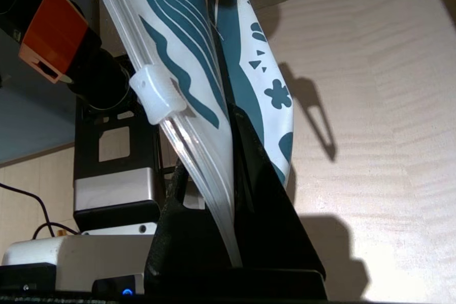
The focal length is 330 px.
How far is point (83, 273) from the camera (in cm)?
29.2
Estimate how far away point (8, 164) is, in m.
1.528
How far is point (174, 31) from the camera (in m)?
0.081
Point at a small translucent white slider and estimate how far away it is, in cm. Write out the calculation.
Position in the image: (151, 83)
Endpoints: (143, 66), (168, 115)
Apparent size = √((168 - 143)² + (115 - 66)²) = 55 px
Real size ≈ 1.2 cm
Distance from the camera = focal length × real size / apparent size = 330 × 1.2 / 55 = 7.2 cm
